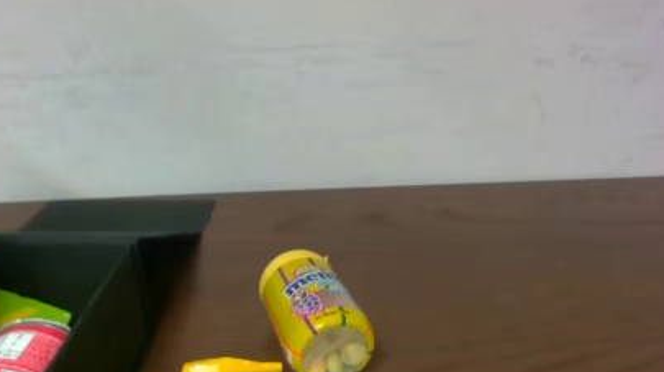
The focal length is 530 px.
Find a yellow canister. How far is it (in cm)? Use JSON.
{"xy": [322, 323], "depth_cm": 31.2}
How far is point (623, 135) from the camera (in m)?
0.569
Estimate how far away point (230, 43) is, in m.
0.539
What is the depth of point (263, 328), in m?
0.396
